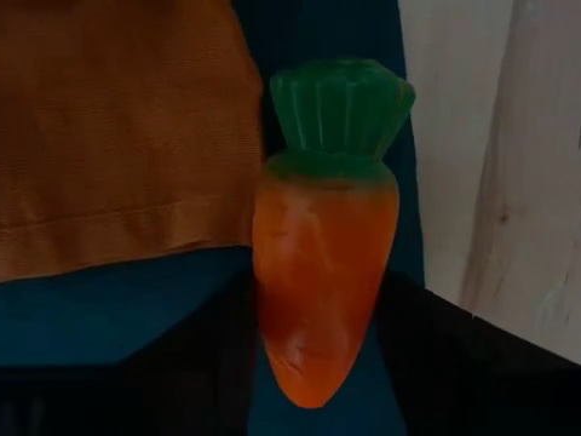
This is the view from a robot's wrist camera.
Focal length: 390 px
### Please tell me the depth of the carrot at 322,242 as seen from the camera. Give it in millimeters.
85 millimeters.

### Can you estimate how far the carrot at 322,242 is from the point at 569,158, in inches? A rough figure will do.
Approximately 4 inches.

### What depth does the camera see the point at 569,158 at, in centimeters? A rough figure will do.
Maybe 12 centimeters.

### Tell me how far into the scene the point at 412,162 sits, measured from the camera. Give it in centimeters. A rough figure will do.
Estimated at 12 centimeters.

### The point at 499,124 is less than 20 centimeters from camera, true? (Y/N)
Y

